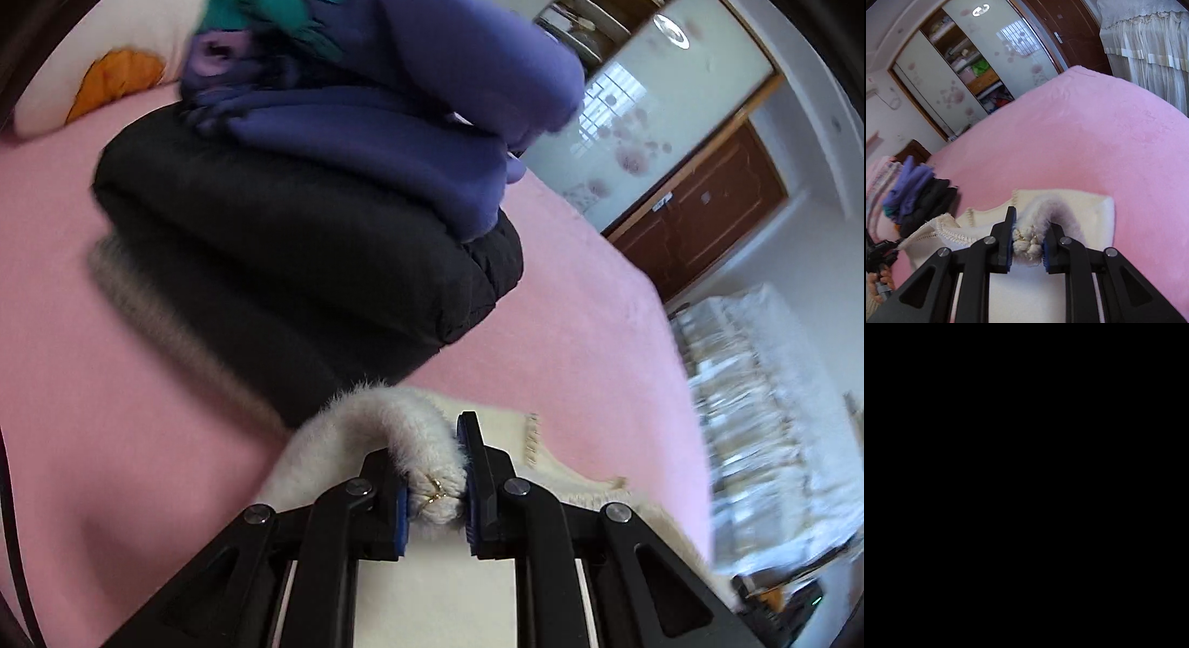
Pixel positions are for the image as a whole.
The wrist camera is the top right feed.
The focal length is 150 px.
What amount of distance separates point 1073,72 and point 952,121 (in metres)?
1.941

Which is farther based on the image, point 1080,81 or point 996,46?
point 996,46

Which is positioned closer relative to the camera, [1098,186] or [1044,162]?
[1098,186]

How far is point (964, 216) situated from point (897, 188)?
0.943ft

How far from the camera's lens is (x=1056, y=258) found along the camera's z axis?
0.064m

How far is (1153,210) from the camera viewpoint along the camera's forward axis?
18.0 cm

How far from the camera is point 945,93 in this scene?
1840 millimetres

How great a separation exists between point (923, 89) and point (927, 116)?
483mm

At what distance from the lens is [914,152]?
157.6 centimetres

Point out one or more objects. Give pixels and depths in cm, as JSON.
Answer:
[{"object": "fluffy white sweater", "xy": [1088, 206], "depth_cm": 25.5}, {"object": "pink bed", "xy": [1113, 138], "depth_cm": 34.4}]

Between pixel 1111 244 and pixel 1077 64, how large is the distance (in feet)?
8.935

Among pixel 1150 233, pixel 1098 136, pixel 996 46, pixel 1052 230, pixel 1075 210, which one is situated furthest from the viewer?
pixel 996 46

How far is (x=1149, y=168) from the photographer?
231 millimetres

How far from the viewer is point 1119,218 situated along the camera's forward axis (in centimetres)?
21.2

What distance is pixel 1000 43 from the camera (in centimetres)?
145.5

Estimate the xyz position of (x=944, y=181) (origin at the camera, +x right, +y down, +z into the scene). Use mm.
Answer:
(-332, 75, 538)

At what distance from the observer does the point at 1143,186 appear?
221 mm

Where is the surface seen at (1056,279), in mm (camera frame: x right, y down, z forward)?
(47, 188, 186)
